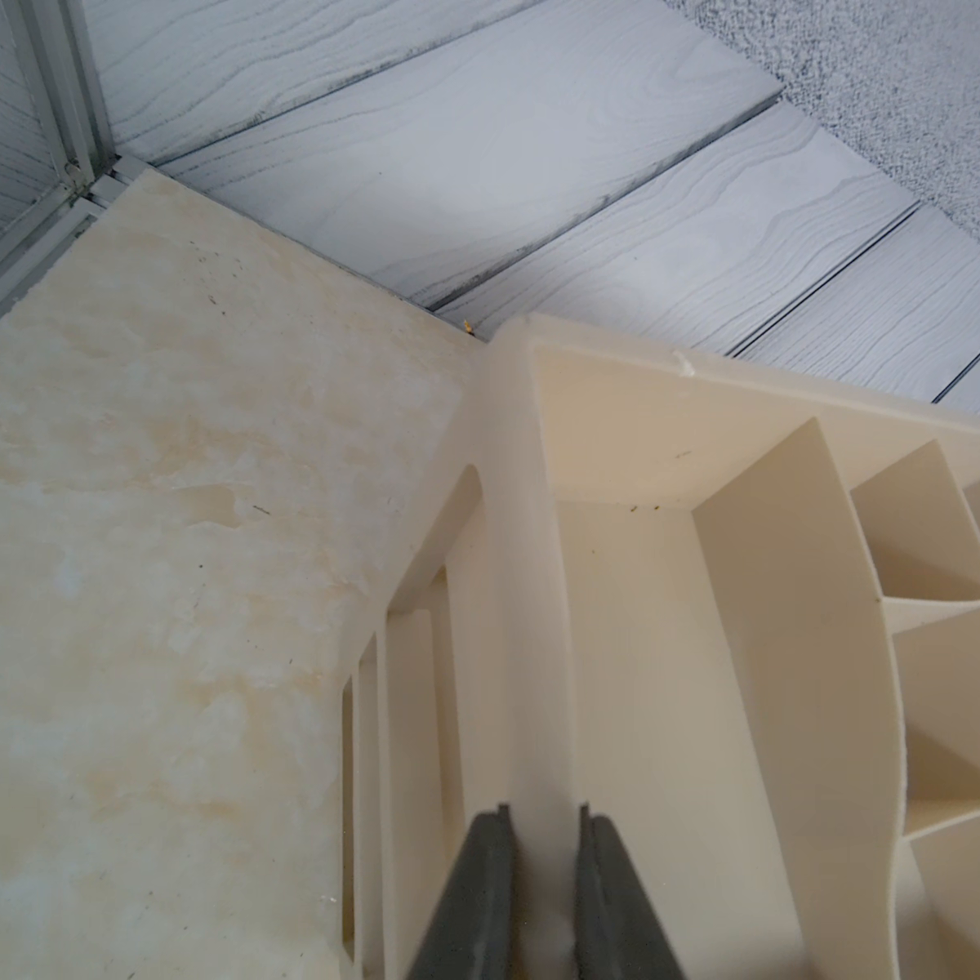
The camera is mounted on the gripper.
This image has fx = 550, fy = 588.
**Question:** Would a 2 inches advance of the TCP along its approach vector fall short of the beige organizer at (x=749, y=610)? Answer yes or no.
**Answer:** yes

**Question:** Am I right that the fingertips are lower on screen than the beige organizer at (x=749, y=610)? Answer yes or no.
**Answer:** yes

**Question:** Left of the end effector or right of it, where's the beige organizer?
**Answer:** right

